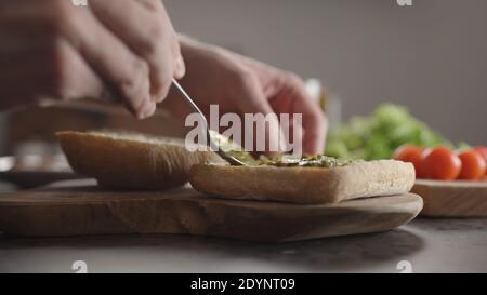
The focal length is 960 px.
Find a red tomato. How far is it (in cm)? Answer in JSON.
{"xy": [442, 164], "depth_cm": 73.5}
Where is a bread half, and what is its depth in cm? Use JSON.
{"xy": [303, 182], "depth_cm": 55.3}
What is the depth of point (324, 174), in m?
0.55
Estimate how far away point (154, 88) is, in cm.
55.5
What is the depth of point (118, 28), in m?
0.53
